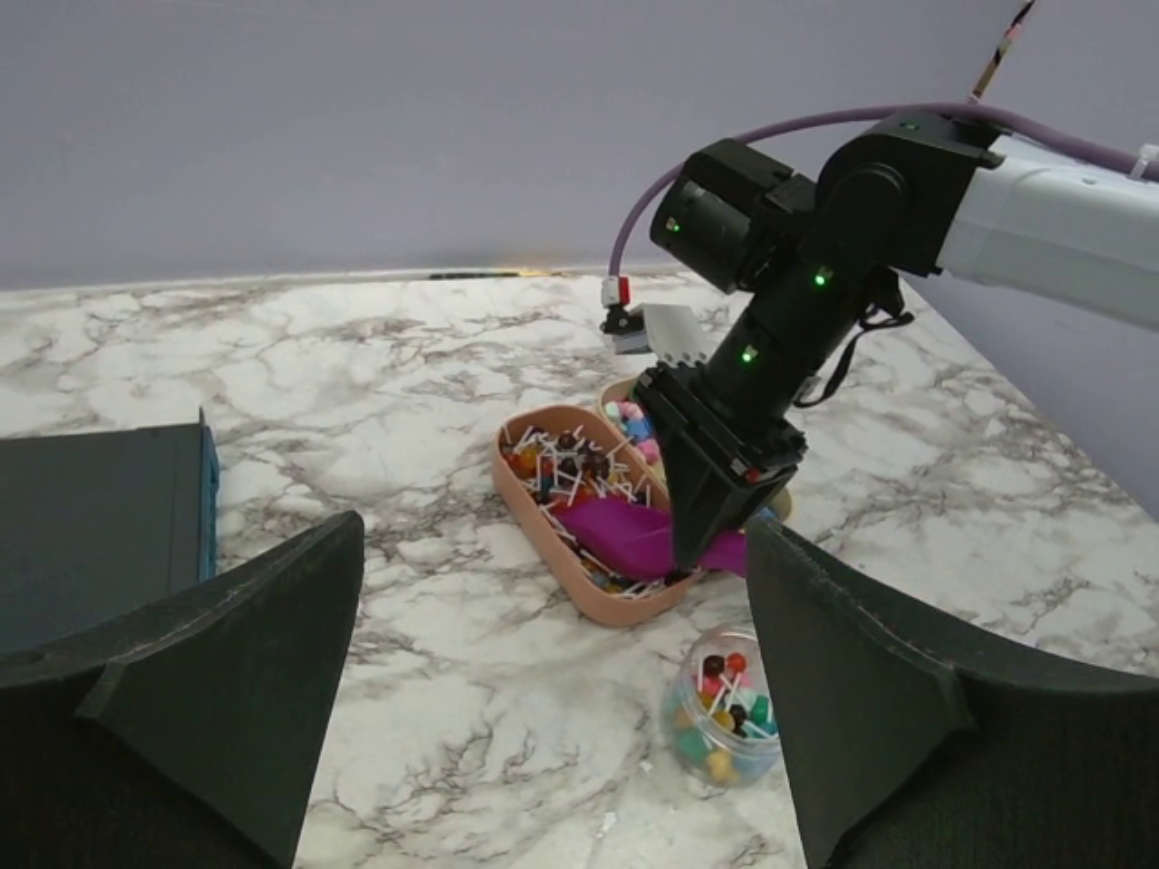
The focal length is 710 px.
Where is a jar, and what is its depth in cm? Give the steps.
Location: (718, 719)
Endpoints: (698, 639), (733, 785)
Size in the image = sqrt((733 - 698)**2 + (785 - 639)**2) = 150 px
Real size ~ 9.1 cm
Distance = focal length * real size / size in the image = 710 * 9.1 / 150 = 43.1 cm
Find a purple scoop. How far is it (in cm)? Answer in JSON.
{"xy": [625, 534], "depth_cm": 50.4}
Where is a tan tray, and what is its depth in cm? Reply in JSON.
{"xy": [609, 611], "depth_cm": 49.1}
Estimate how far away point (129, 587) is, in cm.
41.4
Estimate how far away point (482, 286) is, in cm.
76.8
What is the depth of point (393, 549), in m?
0.518
